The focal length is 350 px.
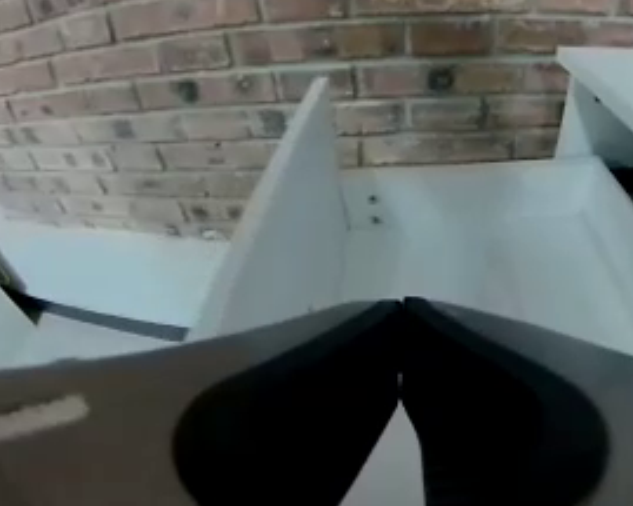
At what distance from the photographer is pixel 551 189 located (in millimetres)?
343

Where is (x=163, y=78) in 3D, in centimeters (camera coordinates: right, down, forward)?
(-25.2, -25.3, 51.0)

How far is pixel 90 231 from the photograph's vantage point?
867mm

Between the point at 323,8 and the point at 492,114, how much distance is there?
0.957 ft

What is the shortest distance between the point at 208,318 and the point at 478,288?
271mm

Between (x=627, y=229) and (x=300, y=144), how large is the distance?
1.029 feet

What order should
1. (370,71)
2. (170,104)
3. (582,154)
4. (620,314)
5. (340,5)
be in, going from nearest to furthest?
1. (620,314)
2. (582,154)
3. (340,5)
4. (370,71)
5. (170,104)

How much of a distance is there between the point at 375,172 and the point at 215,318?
0.26 meters

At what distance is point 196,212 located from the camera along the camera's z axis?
0.73 metres

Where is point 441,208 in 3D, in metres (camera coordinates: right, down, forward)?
(0.141, -0.047, 0.389)

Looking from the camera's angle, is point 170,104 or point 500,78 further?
point 170,104

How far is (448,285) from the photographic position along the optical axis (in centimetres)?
35.9

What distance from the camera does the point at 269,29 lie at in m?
0.42

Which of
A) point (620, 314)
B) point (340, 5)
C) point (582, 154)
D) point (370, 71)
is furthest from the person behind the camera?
point (370, 71)

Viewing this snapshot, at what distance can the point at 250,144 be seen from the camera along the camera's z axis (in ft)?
1.88

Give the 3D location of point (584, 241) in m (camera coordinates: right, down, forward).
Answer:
(0.292, 0.005, 0.330)

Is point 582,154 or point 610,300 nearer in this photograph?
point 610,300

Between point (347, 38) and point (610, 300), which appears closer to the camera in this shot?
point (610, 300)

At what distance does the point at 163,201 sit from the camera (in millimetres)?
721

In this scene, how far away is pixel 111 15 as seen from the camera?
44.3cm

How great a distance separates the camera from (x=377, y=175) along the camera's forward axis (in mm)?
377

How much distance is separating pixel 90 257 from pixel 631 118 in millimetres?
1060

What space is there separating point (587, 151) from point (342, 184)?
11.58 inches
